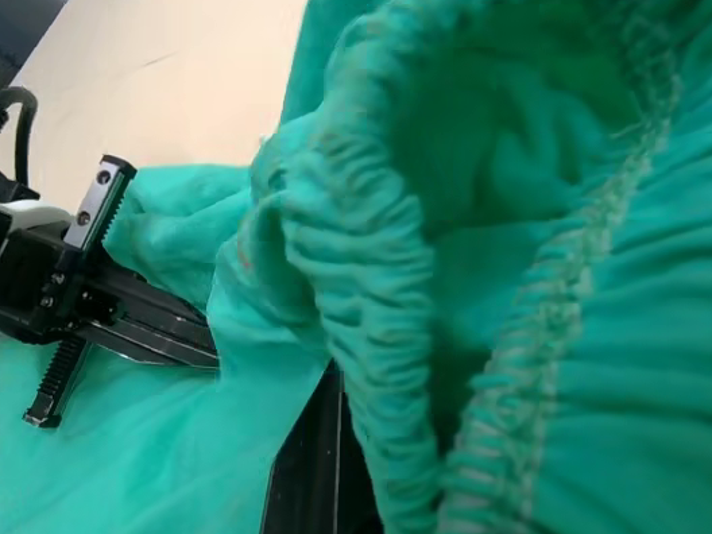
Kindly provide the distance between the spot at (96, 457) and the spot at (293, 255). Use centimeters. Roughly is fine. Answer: 18 centimeters.
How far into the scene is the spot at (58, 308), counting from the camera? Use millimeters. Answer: 205 millimeters.
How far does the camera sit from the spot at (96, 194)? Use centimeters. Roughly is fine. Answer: 21 centimeters.
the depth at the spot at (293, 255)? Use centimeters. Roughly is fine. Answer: 7 centimeters.
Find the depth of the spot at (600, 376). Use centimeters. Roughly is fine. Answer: 6 centimeters.
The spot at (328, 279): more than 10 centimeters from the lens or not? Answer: No.
